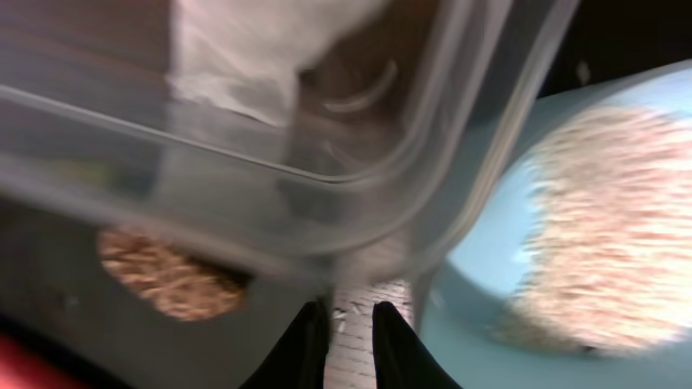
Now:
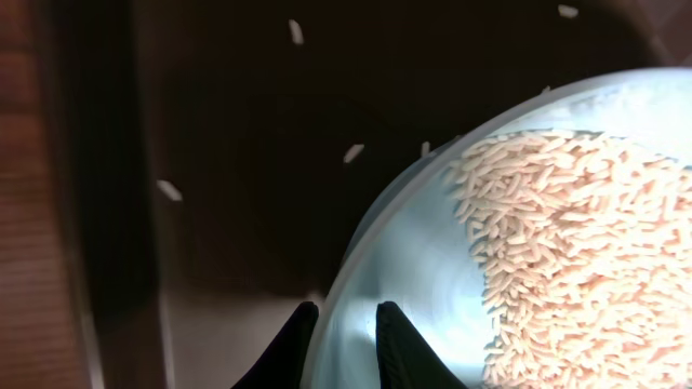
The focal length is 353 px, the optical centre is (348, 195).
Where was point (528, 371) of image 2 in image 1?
out of view
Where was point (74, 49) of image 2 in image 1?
out of view
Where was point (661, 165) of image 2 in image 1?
out of view
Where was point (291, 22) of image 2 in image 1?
out of view
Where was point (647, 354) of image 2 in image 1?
out of view
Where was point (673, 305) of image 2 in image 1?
out of view
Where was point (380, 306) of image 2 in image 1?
on the gripper
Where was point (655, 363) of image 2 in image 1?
out of view
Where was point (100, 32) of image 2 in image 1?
out of view
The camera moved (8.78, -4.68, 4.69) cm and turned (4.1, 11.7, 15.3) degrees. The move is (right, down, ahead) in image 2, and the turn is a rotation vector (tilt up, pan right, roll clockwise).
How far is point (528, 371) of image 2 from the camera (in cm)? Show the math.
In image 1: out of view, so can't triangulate
Estimated depth ≈ 11.2 cm
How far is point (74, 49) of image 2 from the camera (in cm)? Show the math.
In image 1: out of view, so can't triangulate
Estimated depth ≈ 8.3 cm
